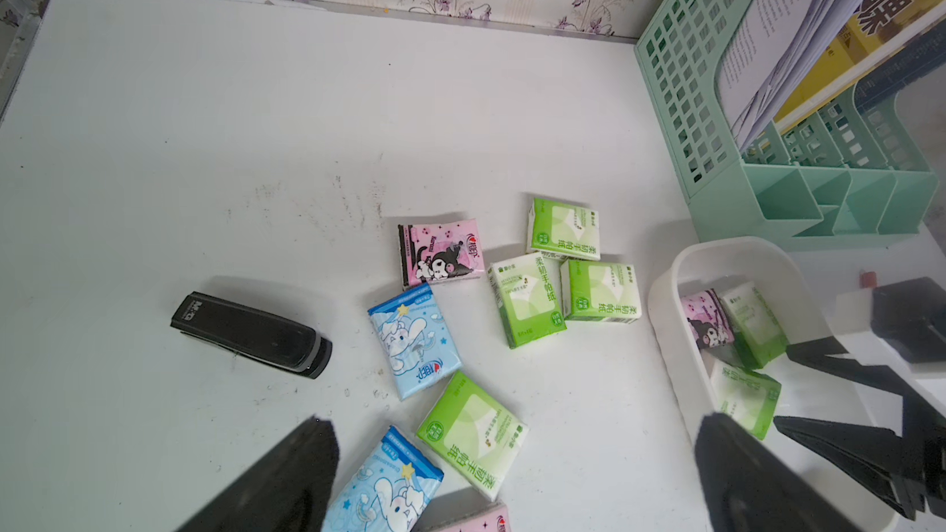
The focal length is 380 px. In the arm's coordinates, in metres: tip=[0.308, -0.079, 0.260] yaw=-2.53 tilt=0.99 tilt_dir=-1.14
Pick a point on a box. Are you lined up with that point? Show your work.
Box: pixel (600, 290)
Spot straight below the gripper: (437, 437)
Offset right in the picture: about 0.144 m
Offset up in the picture: about 0.116 m
Picture right, in the arm's axes = (cos(yaw), sin(yaw)) = (cos(-2.53), sin(-2.53)) = (-0.819, -0.574)
Picture up, in the arm's axes = (-sin(yaw), cos(yaw)) = (0.574, -0.819)
Move = offset right * picture right + offset up * picture up = 0.144 * (-0.819, -0.574) + 0.116 * (0.574, -0.819) = (-0.051, -0.178) m
New position = tip + move = (0.308, -0.079) + (-0.051, -0.178) = (0.257, -0.257) m
Length of the move = sqrt((-0.051)^2 + (-0.178)^2) = 0.185 m
Lined up (within 0.02 m)? 0.185 >= 0.02, so no
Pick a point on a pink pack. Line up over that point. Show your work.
Pink pack: pixel (440, 248)
Spot straight below the gripper: (437, 437)
Offset right in the picture: about -0.011 m
Offset up in the picture: about 0.142 m
Picture right, in the arm's axes = (cos(yaw), sin(yaw)) = (cos(-2.53), sin(-2.53)) = (-0.819, -0.574)
Picture up, in the arm's axes = (-sin(yaw), cos(yaw)) = (0.574, -0.819)
Move = offset right * picture right + offset up * picture up = -0.011 * (-0.819, -0.574) + 0.142 * (0.574, -0.819) = (0.091, -0.110) m
New position = tip + move = (0.308, -0.079) + (0.091, -0.110) = (0.399, -0.189) m
Length of the move = sqrt(0.091^2 + (-0.110)^2) = 0.143 m
Lined up already (within 0.02 m)? 0.143 >= 0.02, so no
